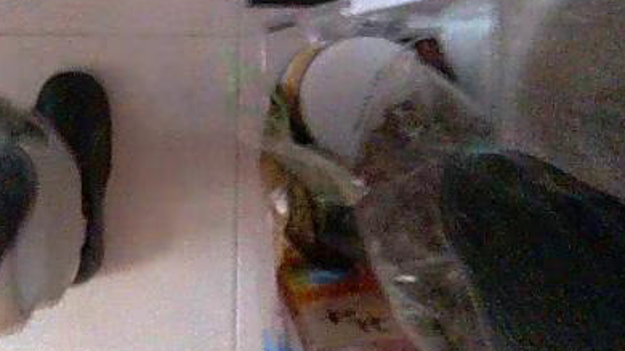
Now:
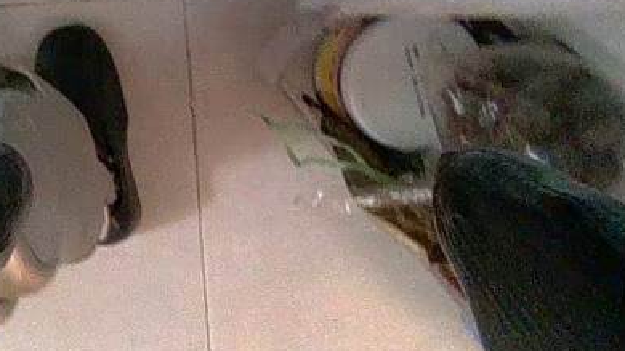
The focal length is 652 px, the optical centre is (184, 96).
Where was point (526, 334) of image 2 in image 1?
on the gripper
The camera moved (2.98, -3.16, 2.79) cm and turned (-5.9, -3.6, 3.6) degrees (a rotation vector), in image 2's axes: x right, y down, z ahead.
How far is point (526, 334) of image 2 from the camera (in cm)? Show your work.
Match in image 1: it moves with the camera, so can't triangulate
Depth ≈ 8.1 cm
